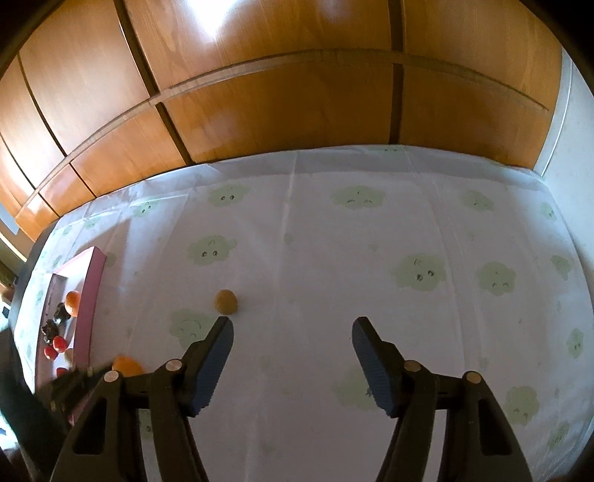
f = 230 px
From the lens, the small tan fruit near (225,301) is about twenty centimetres away.
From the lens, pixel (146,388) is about six centimetres away.
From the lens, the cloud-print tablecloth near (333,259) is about twenty-two centimetres away.
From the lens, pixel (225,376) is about eighteen centimetres away.
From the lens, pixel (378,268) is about twenty-one centimetres away.
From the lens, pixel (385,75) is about twenty-two centimetres away.
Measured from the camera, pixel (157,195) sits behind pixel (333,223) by nine centimetres.
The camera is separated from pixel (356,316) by nineteen centimetres.
